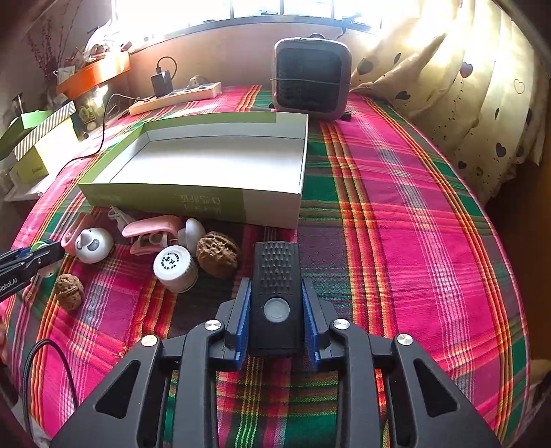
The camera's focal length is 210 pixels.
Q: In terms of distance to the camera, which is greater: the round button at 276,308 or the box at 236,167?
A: box
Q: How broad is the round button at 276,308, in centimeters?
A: 1.3
